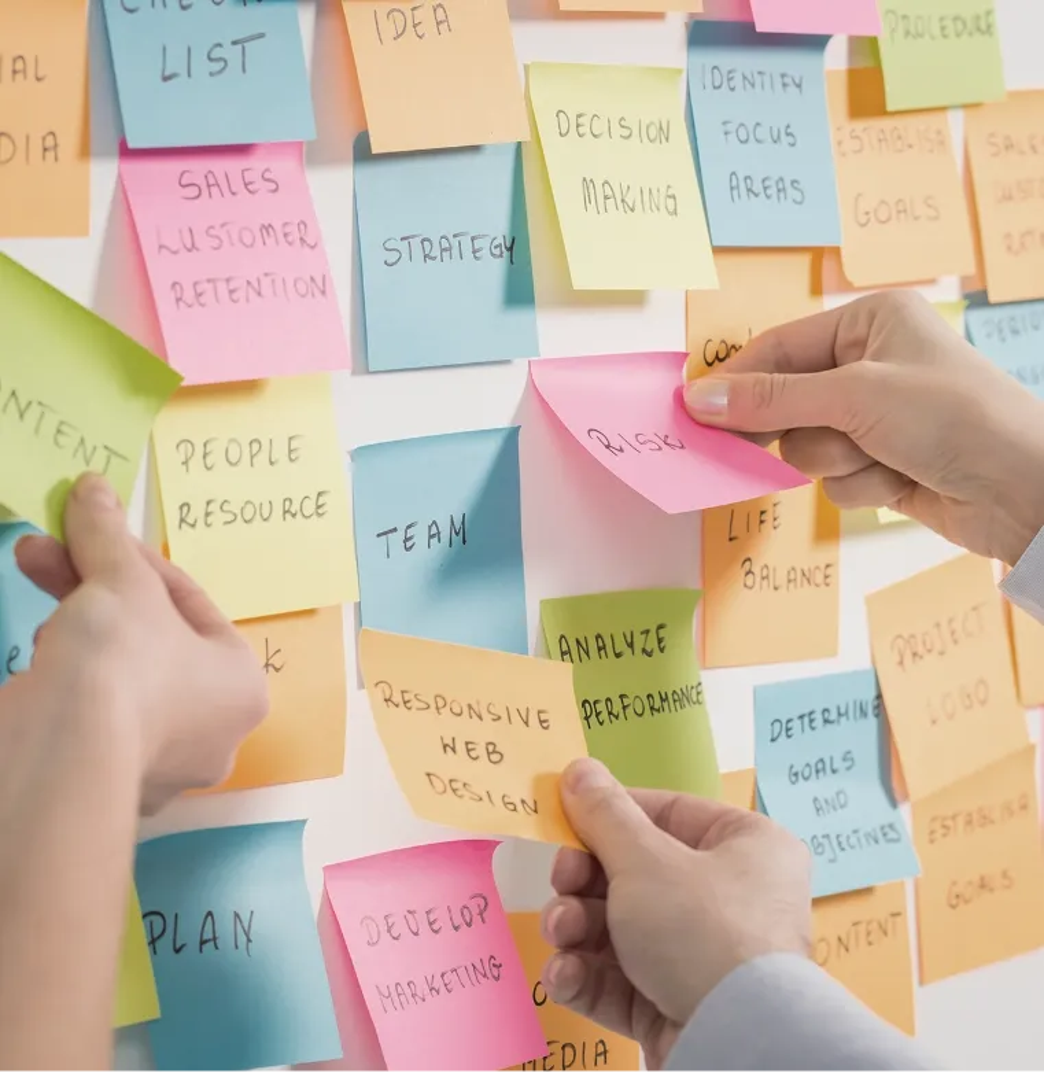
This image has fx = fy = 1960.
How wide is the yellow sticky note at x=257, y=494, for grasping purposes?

The yellow sticky note at x=257, y=494: about 2.8 in.

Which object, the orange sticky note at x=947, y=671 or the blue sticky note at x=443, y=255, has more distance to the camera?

Looks like the orange sticky note.

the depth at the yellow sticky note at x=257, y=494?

Its depth is about 23.5 in.

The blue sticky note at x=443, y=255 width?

2.7 in, roughly.

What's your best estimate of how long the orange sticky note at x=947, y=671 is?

Roughly 3.2 in at its longest.

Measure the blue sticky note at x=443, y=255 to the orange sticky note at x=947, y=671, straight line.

I'd say 10.3 in.

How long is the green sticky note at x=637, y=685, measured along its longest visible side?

Estimated 3.0 in.

